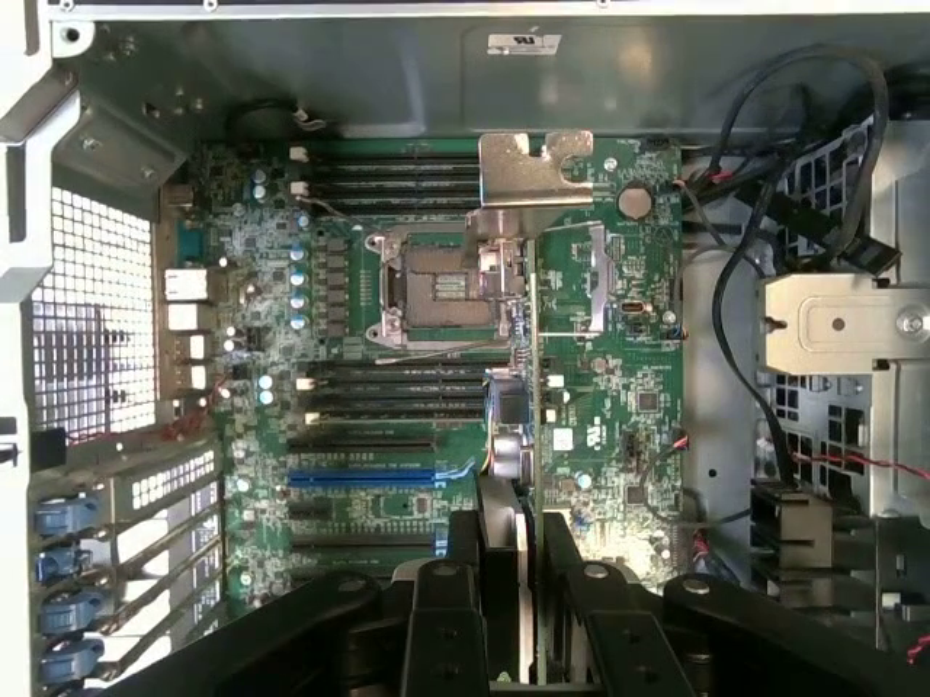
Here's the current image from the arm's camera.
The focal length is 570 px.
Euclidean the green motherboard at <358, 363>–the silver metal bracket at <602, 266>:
15 cm.
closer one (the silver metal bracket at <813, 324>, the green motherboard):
The silver metal bracket.
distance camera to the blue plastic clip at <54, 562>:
23 cm.
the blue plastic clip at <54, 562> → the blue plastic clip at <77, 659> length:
4 cm.
